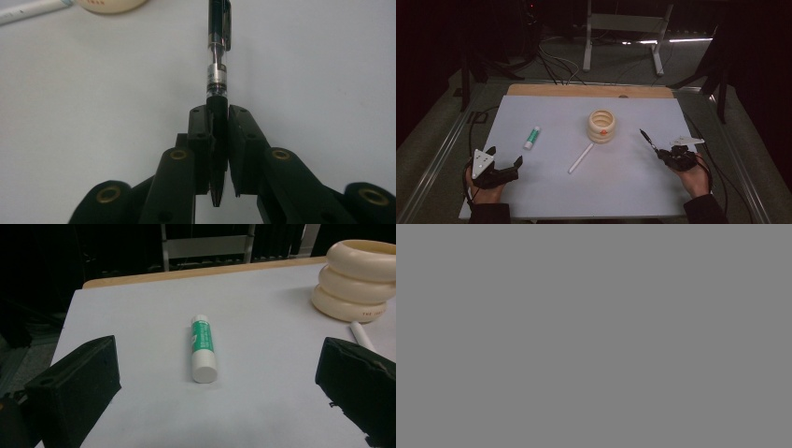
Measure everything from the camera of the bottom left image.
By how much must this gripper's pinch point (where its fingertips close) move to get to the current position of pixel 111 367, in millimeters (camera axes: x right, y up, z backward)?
(-44, -5, 34)

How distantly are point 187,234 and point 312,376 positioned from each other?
1.867 meters

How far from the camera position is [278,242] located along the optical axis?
2.323m

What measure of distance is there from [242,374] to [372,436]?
0.160 meters

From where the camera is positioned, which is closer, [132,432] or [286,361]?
[132,432]

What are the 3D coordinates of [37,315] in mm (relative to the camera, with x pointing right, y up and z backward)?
(-917, 117, -1144)

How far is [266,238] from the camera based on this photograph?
2.245 metres

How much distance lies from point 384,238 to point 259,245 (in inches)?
55.03

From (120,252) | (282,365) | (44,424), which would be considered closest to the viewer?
(44,424)

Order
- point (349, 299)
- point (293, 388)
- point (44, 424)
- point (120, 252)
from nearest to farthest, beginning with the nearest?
point (44, 424)
point (293, 388)
point (349, 299)
point (120, 252)

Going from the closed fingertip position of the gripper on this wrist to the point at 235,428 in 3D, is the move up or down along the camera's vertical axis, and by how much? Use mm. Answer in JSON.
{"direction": "down", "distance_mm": 73}

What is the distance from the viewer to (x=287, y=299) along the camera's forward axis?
0.365 metres

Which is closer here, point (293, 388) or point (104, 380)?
point (104, 380)

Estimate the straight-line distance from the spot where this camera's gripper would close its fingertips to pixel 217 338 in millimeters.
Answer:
161

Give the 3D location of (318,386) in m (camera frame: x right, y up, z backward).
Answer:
(0.125, -0.053, -0.211)

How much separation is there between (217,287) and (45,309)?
1304mm

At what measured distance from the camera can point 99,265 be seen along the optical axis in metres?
1.727

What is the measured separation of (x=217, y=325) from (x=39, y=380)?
25.4 cm

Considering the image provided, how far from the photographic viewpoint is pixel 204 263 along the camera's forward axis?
2.220m

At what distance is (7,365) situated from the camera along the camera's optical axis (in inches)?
41.72

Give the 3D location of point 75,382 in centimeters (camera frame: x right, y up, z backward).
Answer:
(-3.6, -1.4, -6.0)

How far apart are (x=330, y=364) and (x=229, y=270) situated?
48.6 centimetres

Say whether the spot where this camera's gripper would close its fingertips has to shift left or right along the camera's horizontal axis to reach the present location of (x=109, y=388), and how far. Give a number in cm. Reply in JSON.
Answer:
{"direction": "left", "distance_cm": 4.4}

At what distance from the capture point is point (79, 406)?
0.201ft

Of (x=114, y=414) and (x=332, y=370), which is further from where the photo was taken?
(x=114, y=414)

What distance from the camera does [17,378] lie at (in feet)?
3.290

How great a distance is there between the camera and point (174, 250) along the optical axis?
169.0cm
